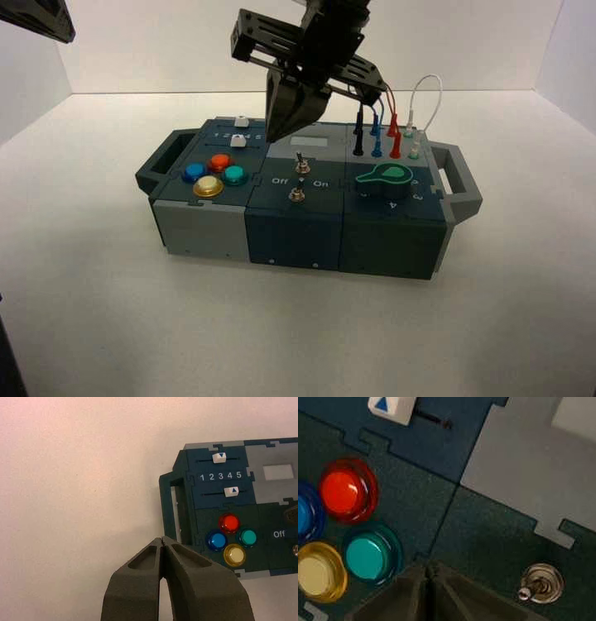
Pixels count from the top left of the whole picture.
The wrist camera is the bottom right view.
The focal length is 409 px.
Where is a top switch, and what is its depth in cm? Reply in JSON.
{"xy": [540, 584], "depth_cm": 16.9}
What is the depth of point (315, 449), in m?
0.210
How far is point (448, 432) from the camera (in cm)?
18.0
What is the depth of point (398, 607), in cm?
9.9
